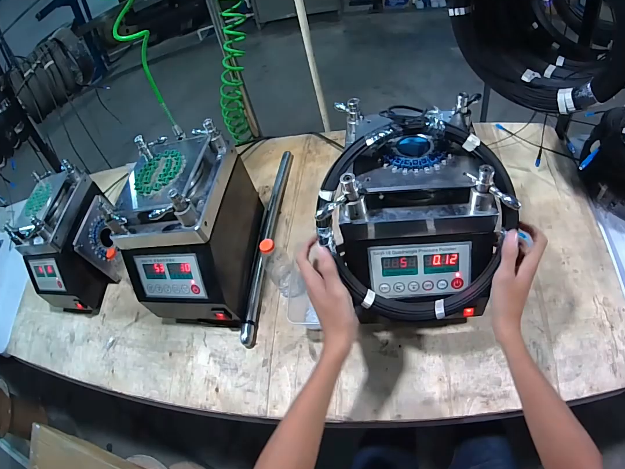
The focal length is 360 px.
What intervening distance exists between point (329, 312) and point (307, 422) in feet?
0.489

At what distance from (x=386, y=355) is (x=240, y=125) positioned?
2.471 feet

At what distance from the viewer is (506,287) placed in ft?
1.312

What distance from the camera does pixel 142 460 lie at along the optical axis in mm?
999

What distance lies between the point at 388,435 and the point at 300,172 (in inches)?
26.31

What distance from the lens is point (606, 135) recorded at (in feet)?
2.002

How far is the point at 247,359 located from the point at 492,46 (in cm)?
72.5

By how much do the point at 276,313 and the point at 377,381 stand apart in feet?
0.782

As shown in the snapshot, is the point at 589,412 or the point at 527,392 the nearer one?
the point at 527,392

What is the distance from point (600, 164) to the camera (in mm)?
642

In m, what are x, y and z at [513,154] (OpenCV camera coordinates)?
(0.498, -0.209, 0.779)

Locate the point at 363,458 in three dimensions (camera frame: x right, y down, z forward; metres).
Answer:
(0.081, 0.452, 0.614)

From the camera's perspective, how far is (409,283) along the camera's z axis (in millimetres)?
517

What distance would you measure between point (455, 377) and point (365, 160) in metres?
0.386

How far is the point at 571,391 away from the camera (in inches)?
17.59

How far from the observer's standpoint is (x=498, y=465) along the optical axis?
0.486 m

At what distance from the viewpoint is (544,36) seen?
54.9 cm

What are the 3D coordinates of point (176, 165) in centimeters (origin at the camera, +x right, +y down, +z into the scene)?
(-24.7, -12.0, 59.6)

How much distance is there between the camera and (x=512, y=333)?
0.396 metres
